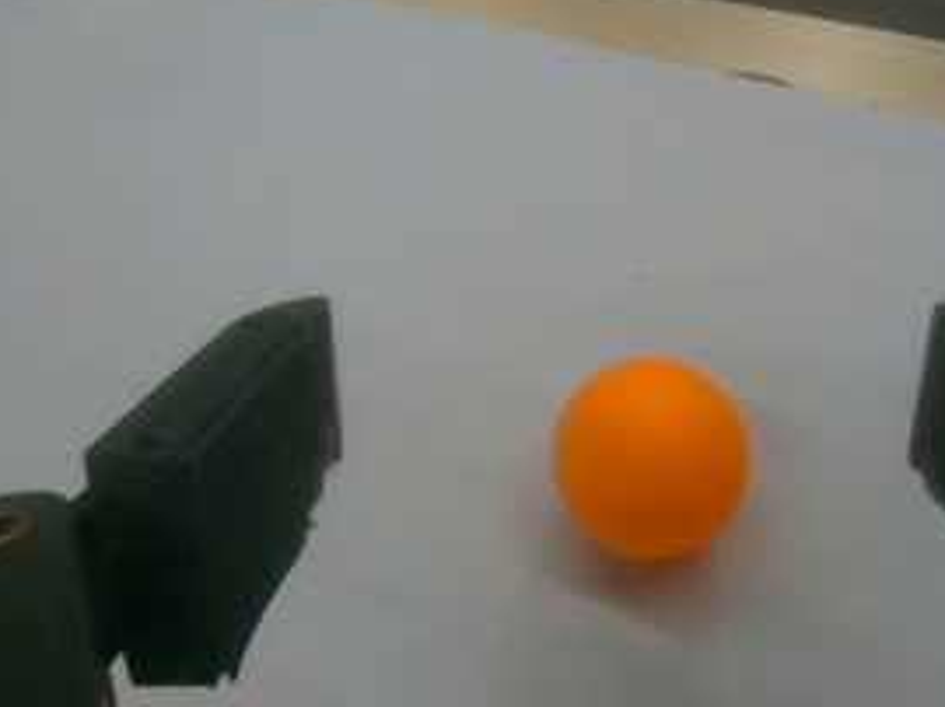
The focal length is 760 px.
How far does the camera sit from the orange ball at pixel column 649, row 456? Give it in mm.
around 145 millimetres
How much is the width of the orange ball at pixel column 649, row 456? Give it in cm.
around 3.9 centimetres
